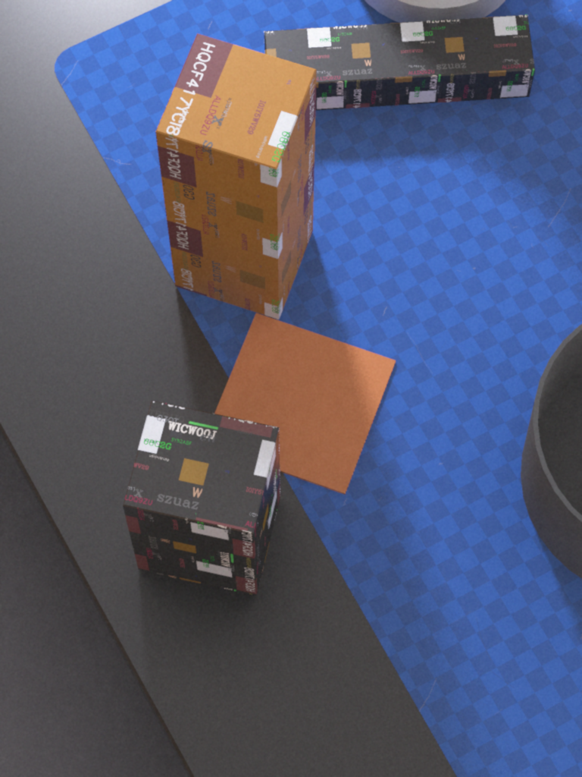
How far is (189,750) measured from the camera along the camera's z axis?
1.238 meters

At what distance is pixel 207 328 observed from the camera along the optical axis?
1.342 meters

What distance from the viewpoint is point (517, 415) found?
1.319m

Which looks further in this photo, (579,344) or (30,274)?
(30,274)

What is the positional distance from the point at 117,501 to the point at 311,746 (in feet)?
0.662

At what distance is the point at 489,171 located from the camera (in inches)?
54.55

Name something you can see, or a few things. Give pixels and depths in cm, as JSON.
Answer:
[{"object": "box", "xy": [239, 174], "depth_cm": 116.8}]

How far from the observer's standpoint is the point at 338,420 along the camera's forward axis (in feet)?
4.313

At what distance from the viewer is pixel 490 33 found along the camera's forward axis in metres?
1.383

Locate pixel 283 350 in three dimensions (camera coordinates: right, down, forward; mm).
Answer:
(-5, -25, 1333)

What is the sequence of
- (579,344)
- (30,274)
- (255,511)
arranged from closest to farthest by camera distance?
(255,511), (579,344), (30,274)

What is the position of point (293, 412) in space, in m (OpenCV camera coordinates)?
(0.002, 0.016, 1.317)

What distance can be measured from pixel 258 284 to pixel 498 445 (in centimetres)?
18.8

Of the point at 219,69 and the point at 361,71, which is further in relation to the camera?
the point at 361,71

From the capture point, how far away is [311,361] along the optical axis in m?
1.330

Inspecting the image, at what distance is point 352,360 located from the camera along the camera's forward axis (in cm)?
133.0

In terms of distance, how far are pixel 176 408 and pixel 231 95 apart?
185 mm

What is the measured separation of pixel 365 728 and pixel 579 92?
1.560 feet
